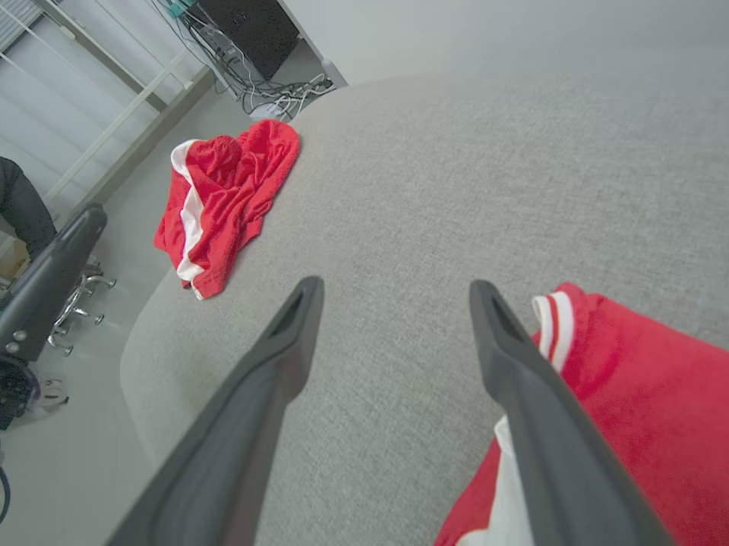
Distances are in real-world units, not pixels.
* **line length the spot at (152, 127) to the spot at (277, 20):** 146.2 centimetres
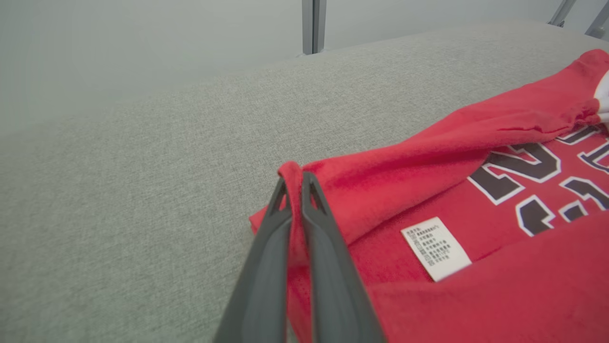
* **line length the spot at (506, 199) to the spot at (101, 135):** 34.3 centimetres
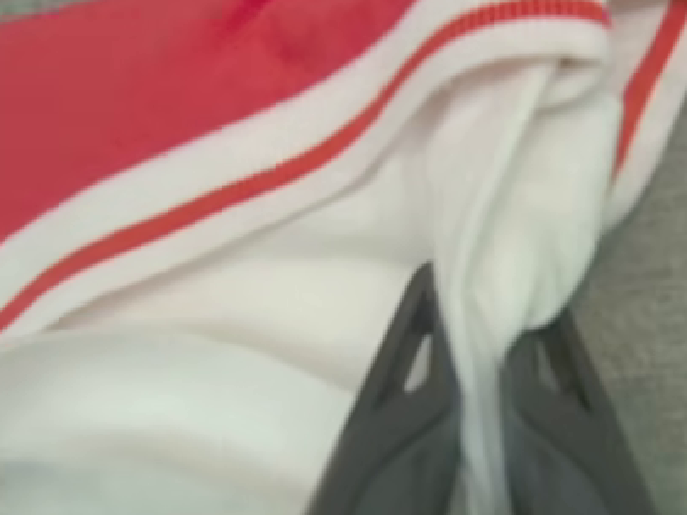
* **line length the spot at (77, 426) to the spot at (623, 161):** 8.8 centimetres
